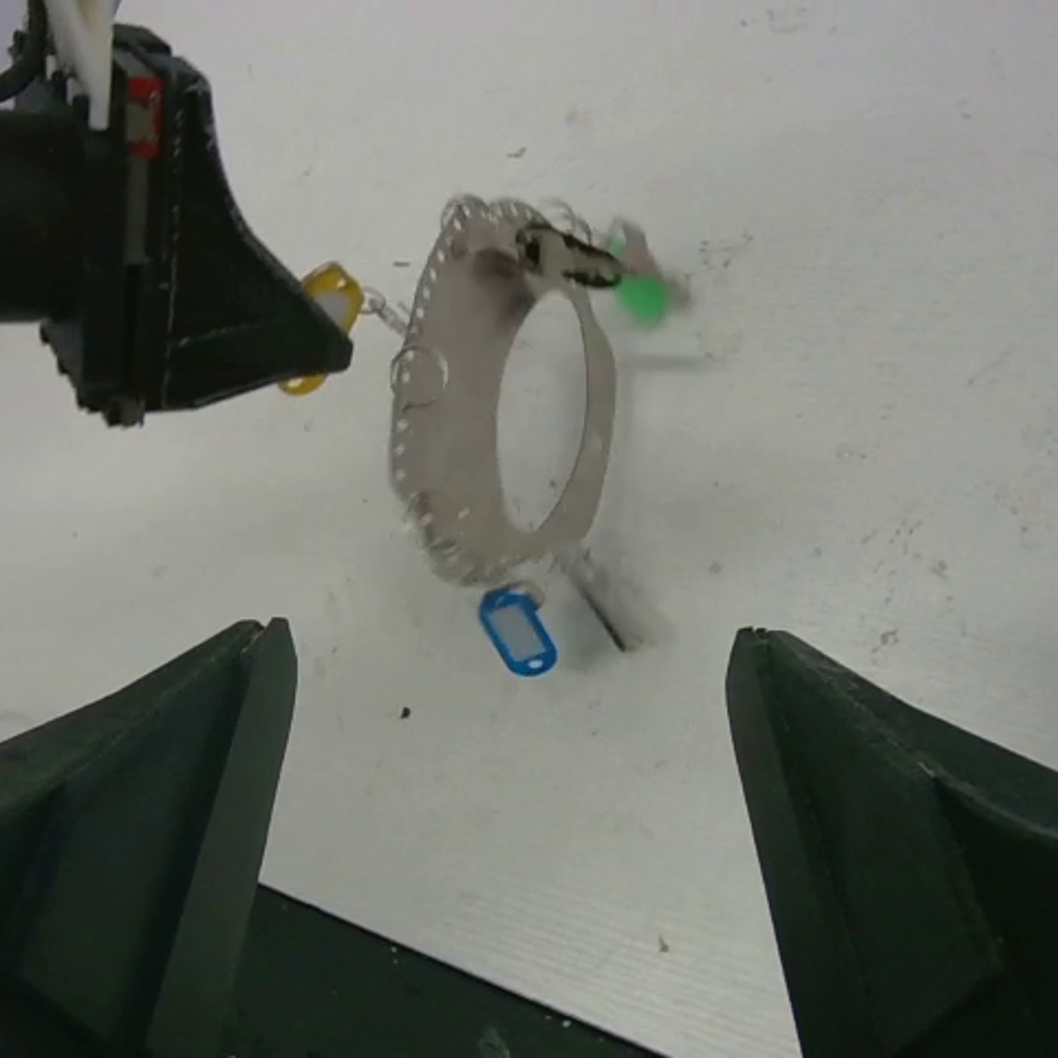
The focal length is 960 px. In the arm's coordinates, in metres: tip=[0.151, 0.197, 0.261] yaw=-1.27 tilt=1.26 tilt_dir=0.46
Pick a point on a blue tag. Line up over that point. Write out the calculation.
Blue tag: pixel (510, 607)
Going straight down, the gripper lands at: (810, 783)
Error right in the picture: about -0.117 m
Error up in the picture: about 0.078 m
Picture right, in the arm's axes = (cos(yaw), sin(yaw)) = (cos(-1.27), sin(-1.27)) = (0.296, -0.955)
Picture up, in the arm's axes = (-sin(yaw), cos(yaw)) = (0.955, 0.296)
Move = error right * picture right + error up * picture up = -0.117 * (0.296, -0.955) + 0.078 * (0.955, 0.296) = (0.040, 0.135) m
Goal = tip + move = (0.151, 0.197) + (0.040, 0.135) = (0.191, 0.332) m
Length of the move = sqrt(0.040^2 + 0.135^2) = 0.141 m
Lined up to begin with (within 0.02 m)? 0.141 >= 0.02, so no
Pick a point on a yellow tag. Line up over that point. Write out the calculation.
Yellow tag: pixel (336, 292)
Going straight down, the gripper lands at: (810, 783)
Error right in the picture: about -0.120 m
Error up in the picture: about 0.161 m
Picture right, in the arm's axes = (cos(yaw), sin(yaw)) = (cos(-1.27), sin(-1.27)) = (0.296, -0.955)
Picture up, in the arm's axes = (-sin(yaw), cos(yaw)) = (0.955, 0.296)
Move = error right * picture right + error up * picture up = -0.120 * (0.296, -0.955) + 0.161 * (0.955, 0.296) = (0.118, 0.162) m
Goal = tip + move = (0.151, 0.197) + (0.118, 0.162) = (0.269, 0.359) m
Length of the move = sqrt(0.118^2 + 0.162^2) = 0.200 m
Lined up to begin with (within 0.02 m)? 0.200 >= 0.02, so no
